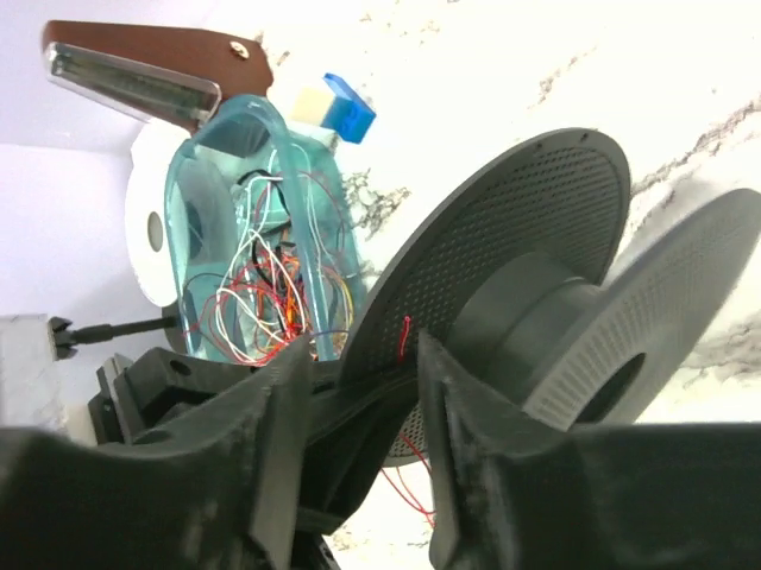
**Question:** If I poke the dark grey perforated plastic spool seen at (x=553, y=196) on its left side, will it slide toward the centre of the photo?
**Answer:** No

**Question:** If arms enter from the left and right edges of the photo and the nearer arm always does the grasp, should the left arm take the dark grey perforated plastic spool?
**Answer:** No

